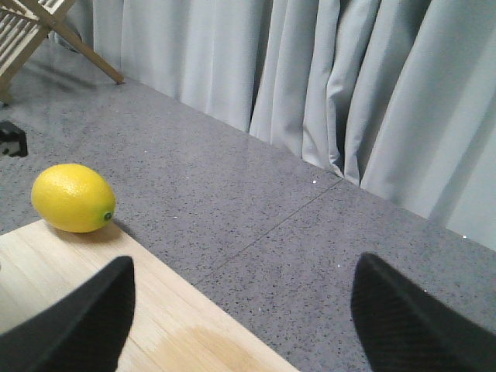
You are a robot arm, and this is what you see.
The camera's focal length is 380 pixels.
TCP to the lemon along tool axis (cm): 23
